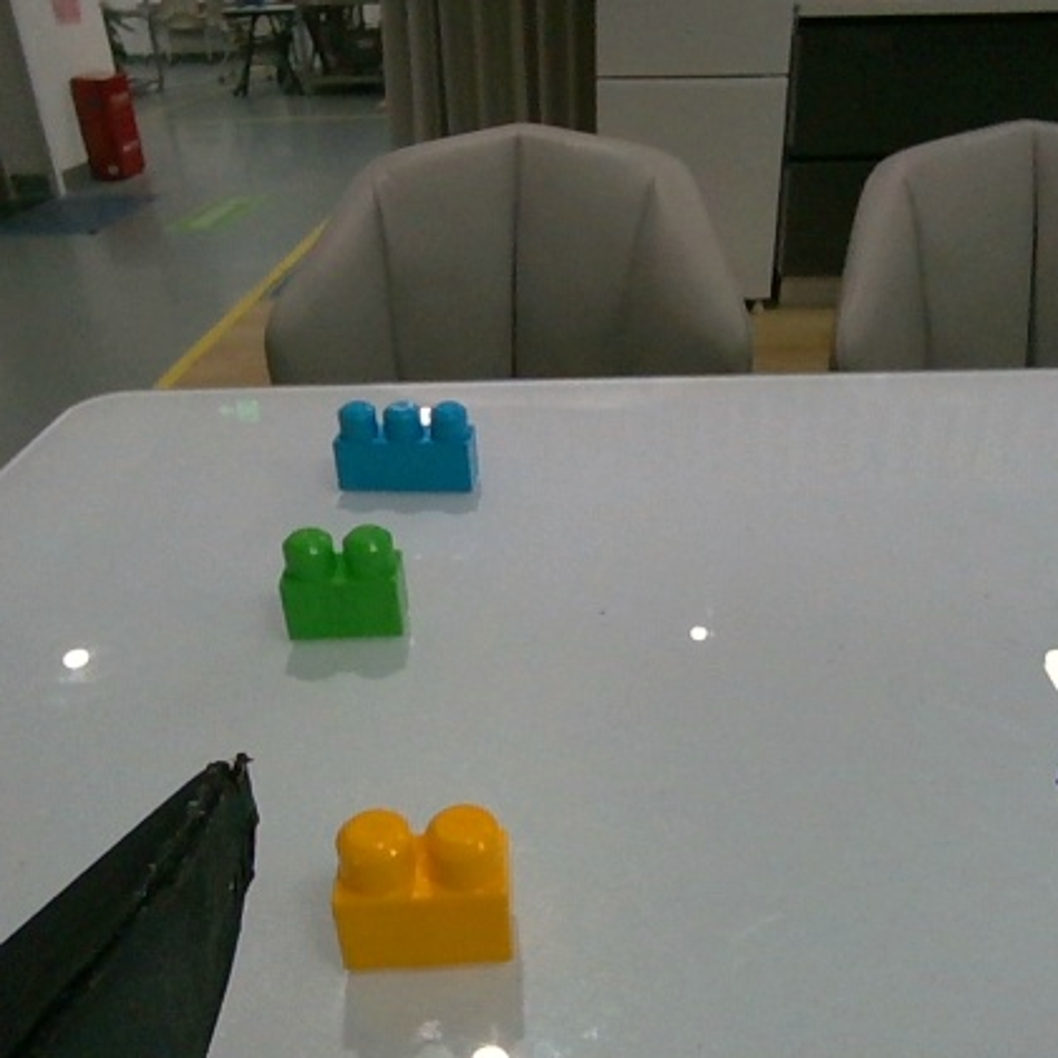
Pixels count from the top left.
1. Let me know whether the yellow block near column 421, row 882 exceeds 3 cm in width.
yes
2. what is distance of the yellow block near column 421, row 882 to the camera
0.357 m
